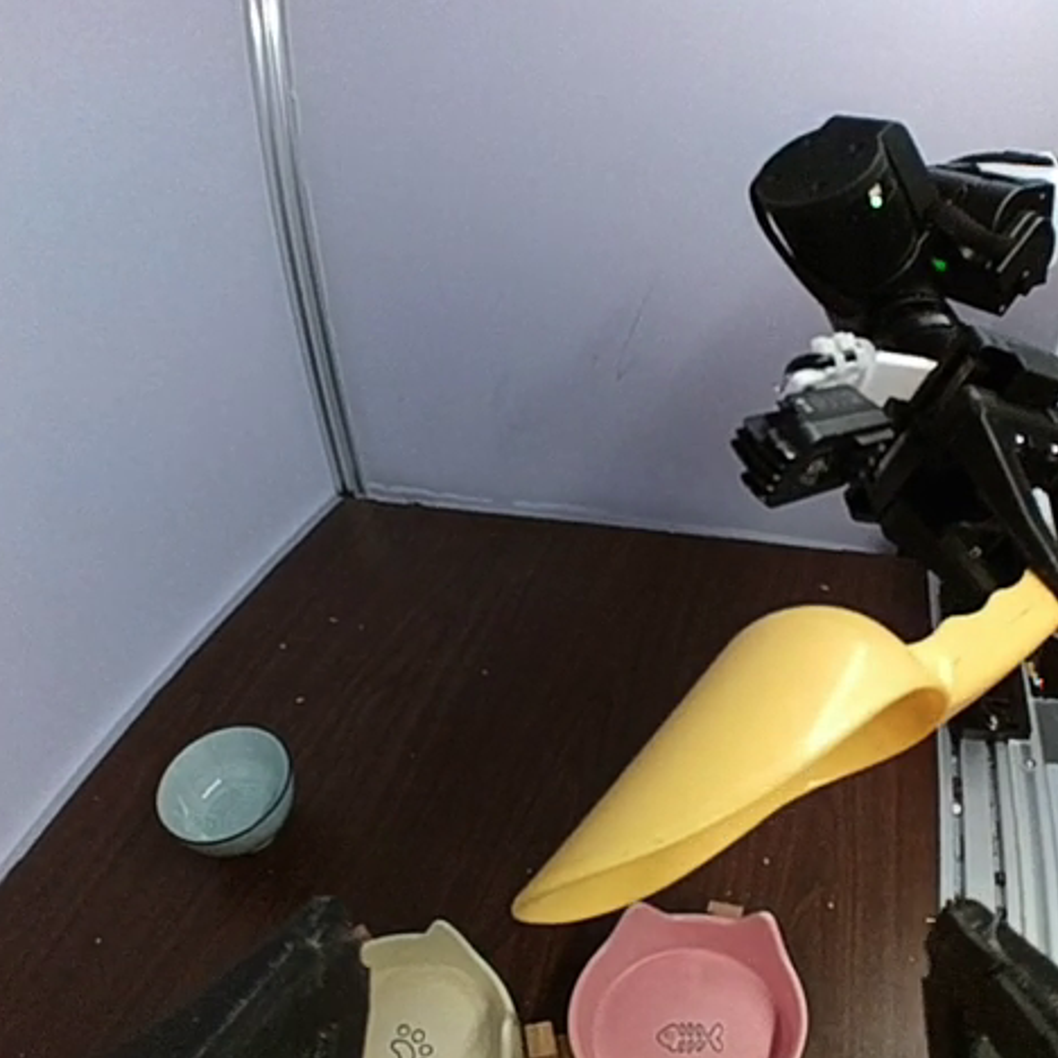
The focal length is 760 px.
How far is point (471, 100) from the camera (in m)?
0.669
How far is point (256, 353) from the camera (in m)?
0.774
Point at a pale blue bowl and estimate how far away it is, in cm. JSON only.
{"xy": [224, 794], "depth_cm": 50.4}
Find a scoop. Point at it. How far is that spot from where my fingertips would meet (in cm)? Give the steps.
Where the fingertips would meet: at (647, 950), depth: about 9.3 cm
Scoop: at (812, 697), depth: about 16.1 cm
Forward = object depth - fingertip depth = 16.1 - 9.3 = 6.8 cm
Right of the fingertips: about 3.7 cm
Down from the fingertips: about -2.2 cm
Straight-line distance = sqrt(forward^2 + right^2 + down^2) = sqrt(6.8^2 + 3.7^2 + (-2.2)^2) = 8.0 cm
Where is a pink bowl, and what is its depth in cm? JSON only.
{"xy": [688, 995], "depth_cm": 38.7}
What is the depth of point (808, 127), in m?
0.612
